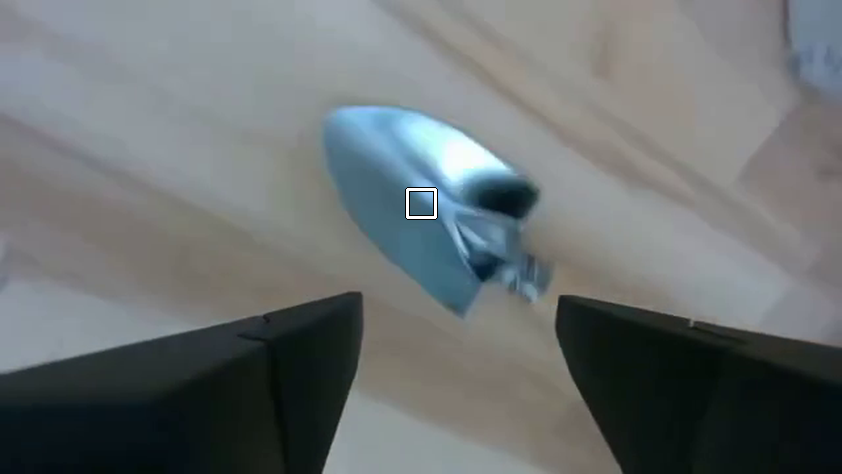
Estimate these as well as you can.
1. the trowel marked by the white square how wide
Just about 45 millimetres.
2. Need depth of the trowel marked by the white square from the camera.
129 millimetres, roughly.
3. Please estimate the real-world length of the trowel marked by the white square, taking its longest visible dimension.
About 90 millimetres.
